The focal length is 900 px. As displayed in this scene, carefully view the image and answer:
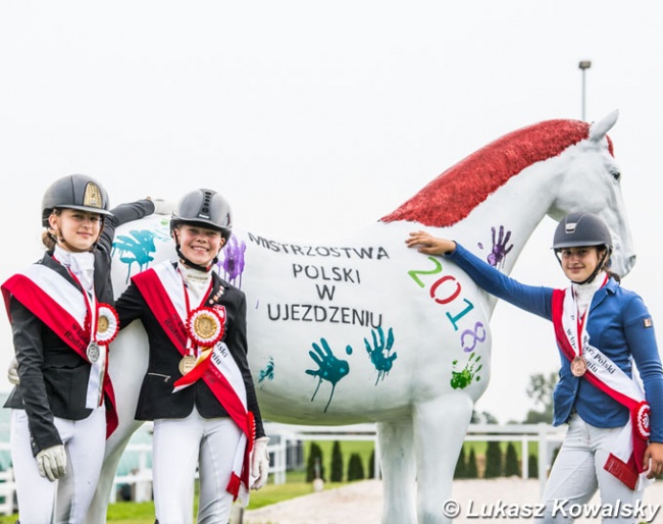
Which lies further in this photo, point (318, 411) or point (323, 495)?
point (323, 495)

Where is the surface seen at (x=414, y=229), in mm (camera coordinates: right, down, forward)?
(531, -205, 5742)

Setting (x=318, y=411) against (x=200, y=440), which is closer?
(x=200, y=440)

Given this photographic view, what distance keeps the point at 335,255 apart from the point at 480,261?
94 centimetres

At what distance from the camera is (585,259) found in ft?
16.0

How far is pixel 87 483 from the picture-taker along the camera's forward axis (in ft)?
13.3

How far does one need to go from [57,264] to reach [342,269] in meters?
1.79

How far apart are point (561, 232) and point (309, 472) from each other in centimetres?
1230

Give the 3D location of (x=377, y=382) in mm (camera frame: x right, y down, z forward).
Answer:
(272, 707, 5266)

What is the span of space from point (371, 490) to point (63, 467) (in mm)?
10196

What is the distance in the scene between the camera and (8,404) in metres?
4.05

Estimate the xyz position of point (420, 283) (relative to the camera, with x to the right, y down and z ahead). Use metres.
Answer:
(0.55, 0.13, 5.50)

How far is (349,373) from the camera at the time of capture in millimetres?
5172

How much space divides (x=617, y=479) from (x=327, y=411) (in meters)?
1.65

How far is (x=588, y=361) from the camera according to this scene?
15.6 feet

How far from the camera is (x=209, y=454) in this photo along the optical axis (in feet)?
13.8

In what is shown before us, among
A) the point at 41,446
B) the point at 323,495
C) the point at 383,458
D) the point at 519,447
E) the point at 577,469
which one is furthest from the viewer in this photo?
the point at 519,447

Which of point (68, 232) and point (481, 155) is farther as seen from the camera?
point (481, 155)

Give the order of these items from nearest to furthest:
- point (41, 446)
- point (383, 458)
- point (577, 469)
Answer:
point (41, 446), point (577, 469), point (383, 458)

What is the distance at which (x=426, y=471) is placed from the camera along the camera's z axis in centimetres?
532

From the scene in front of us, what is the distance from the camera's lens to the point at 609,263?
611 centimetres

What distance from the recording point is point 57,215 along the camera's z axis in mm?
4219

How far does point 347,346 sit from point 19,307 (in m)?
1.90
